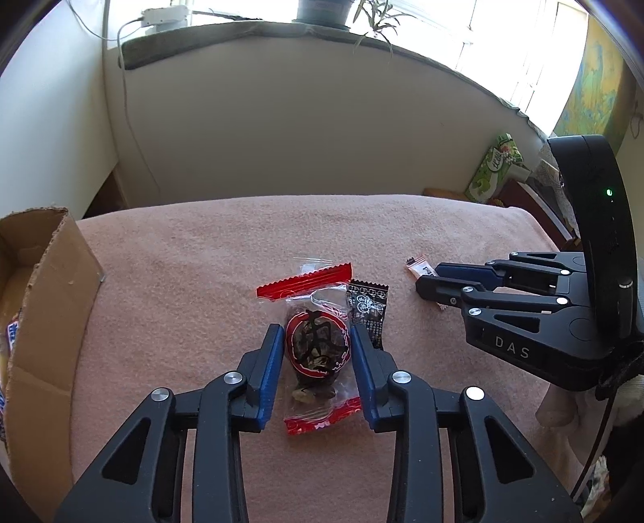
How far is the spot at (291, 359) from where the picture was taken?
Approx. 10.9 cm.

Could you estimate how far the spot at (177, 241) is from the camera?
Approx. 16.5 cm.

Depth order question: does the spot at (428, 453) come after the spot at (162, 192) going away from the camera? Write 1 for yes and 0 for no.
0

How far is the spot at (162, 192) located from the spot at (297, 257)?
Approx. 58.0 cm.

